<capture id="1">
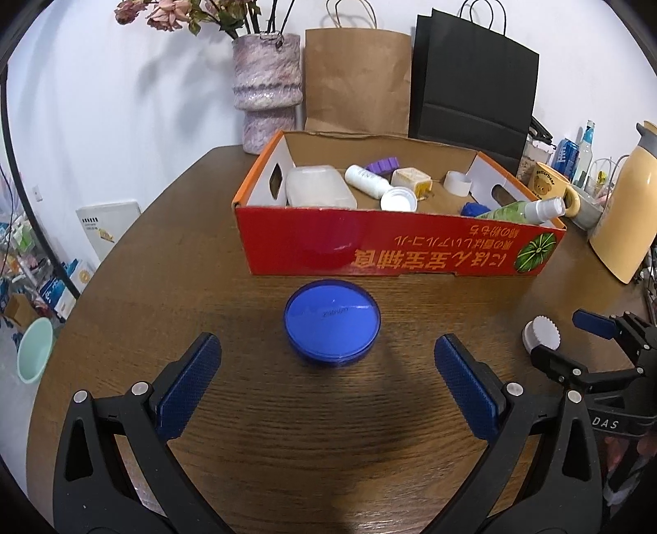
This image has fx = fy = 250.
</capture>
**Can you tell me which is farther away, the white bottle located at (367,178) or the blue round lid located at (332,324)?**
the white bottle

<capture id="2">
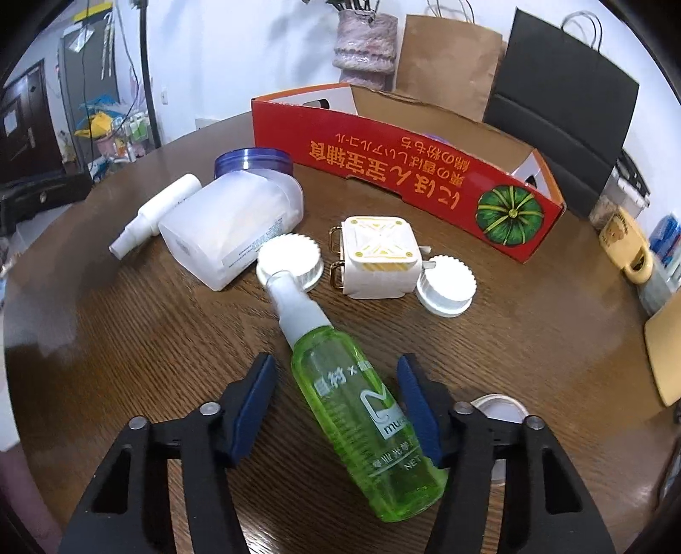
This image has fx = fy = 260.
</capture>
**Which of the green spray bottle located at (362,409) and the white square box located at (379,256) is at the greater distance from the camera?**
the white square box

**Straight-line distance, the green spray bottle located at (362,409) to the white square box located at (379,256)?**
~7.8 centimeters

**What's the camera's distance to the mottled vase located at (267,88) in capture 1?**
~34.3 centimeters

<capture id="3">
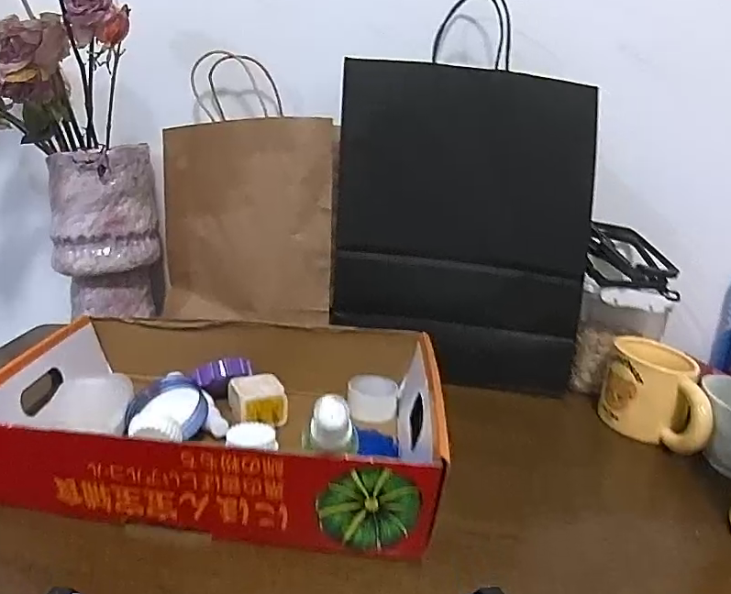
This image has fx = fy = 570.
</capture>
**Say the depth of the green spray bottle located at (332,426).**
~26.8 centimeters

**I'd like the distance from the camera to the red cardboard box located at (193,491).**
~29.7 centimeters

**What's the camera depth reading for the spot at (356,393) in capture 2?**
~9.3 centimeters

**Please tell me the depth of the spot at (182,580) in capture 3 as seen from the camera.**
~27.0 centimeters

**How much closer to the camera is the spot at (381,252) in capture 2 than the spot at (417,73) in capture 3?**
38.7 centimeters

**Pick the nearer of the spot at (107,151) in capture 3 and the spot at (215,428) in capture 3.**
the spot at (215,428) in capture 3

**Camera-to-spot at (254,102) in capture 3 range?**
~64.3 centimeters

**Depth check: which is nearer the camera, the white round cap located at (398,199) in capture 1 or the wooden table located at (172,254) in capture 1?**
the wooden table

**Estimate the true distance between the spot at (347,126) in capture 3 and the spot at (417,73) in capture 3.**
~8.8 centimeters

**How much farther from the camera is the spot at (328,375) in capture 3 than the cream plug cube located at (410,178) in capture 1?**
20.9 centimeters

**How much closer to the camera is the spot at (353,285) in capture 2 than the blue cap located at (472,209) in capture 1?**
14.1 centimeters

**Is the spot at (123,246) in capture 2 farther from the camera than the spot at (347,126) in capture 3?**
nope

